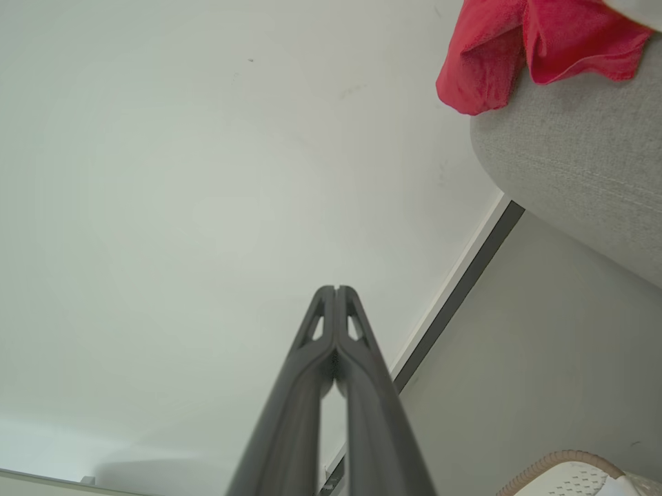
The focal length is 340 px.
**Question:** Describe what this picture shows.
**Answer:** A grey gripper points toward a plain pale wall, with red fabric lying on grey upholstered furniture at the upper right and a whitish item with a tan rim on the grey floor at the lower right.

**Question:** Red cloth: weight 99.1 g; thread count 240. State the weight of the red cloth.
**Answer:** 99.1 g

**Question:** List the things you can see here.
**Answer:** A grey gripper, a red cloth, a grey upholstered piece of furniture, a pale wall with a dark strip along its base, a grey floor, and part of a whitish item with a tan rim.

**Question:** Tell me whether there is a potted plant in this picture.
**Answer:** No, there is no potted plant in view.

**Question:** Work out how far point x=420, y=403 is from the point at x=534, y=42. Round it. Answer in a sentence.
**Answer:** A straight line from point x=420, y=403 to the point at x=534, y=42 would be 81cm long.

